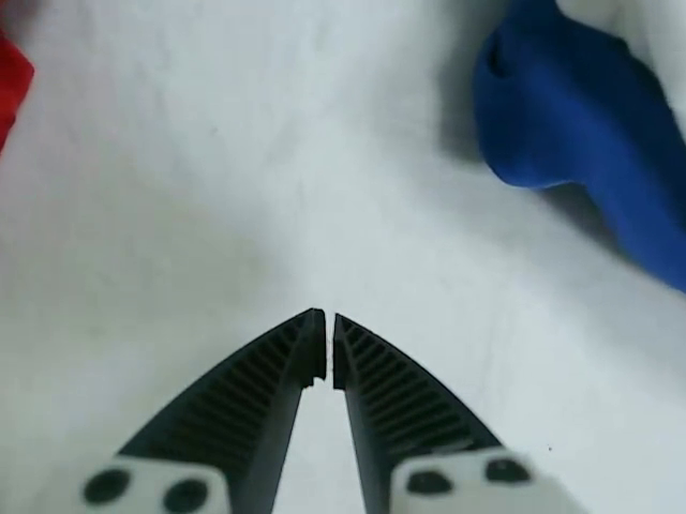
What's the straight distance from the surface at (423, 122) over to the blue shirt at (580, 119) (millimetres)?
47 millimetres
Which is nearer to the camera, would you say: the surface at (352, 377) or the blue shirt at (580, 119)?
the surface at (352, 377)
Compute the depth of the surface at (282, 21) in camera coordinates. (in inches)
5.9 inches
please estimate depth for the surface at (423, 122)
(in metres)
0.156 metres
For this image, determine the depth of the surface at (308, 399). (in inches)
5.9 inches
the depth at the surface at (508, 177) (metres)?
0.139 metres
